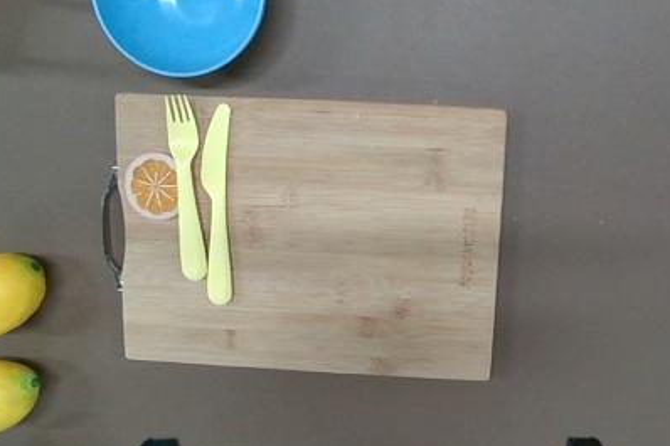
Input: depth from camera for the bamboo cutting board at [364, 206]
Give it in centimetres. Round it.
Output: roughly 55 centimetres
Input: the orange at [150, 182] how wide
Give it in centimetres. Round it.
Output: roughly 4 centimetres
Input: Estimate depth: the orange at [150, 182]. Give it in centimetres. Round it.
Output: roughly 54 centimetres
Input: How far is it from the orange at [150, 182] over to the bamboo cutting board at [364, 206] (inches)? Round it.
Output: roughly 7 inches
